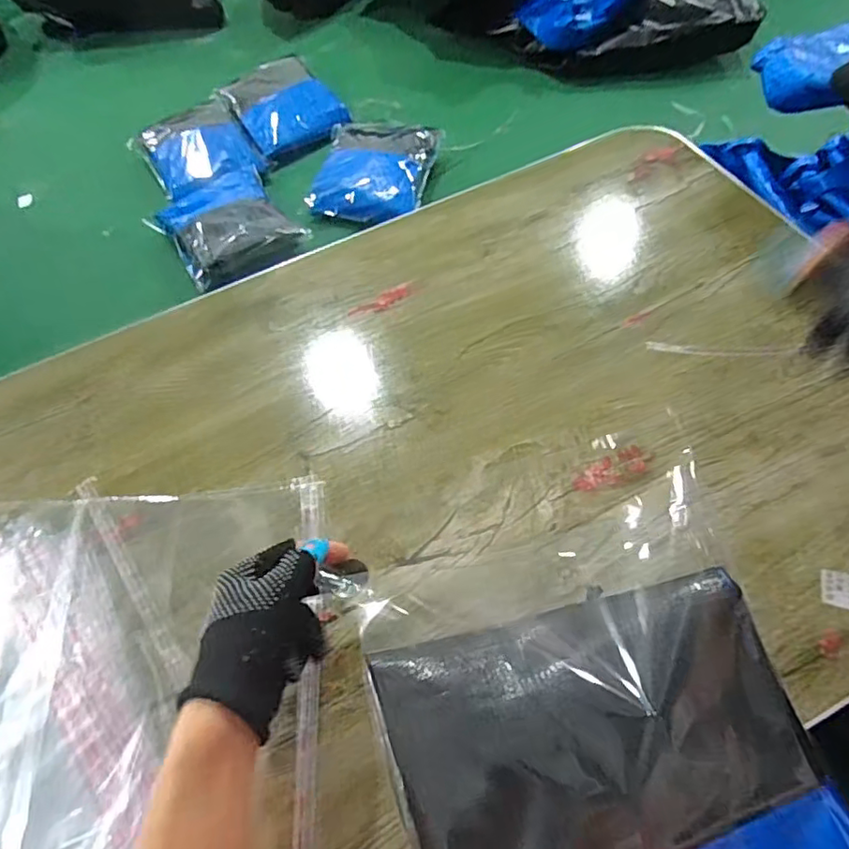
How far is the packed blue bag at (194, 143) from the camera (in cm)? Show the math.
Edge pixels: (151, 173), (245, 133)
Real span ≈ 24.8 cm
Span in the image = √((245 - 151)² + (173 - 133)²) = 102 px
Focal length ≈ 590 px
Distance from the camera = focal length · real span / span in the image = 590 · 24.8 / 102 = 143.5 cm
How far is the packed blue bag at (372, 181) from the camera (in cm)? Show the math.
Edge pixels: (308, 210), (438, 131)
Real span ≈ 34.6 cm
Span in the image = √((438 - 308)² + (210 - 131)²) = 152 px
Distance from the camera = focal length · real span / span in the image = 590 · 34.6 / 152 = 134.3 cm
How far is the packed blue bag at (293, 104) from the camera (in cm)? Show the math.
Edge pixels: (260, 65), (315, 148)
Real span ≈ 25.1 cm
Span in the image = √((315 - 260)² + (148 - 65)²) = 100 px
Distance from the camera = focal length · real span / span in the image = 590 · 25.1 / 100 = 148.1 cm
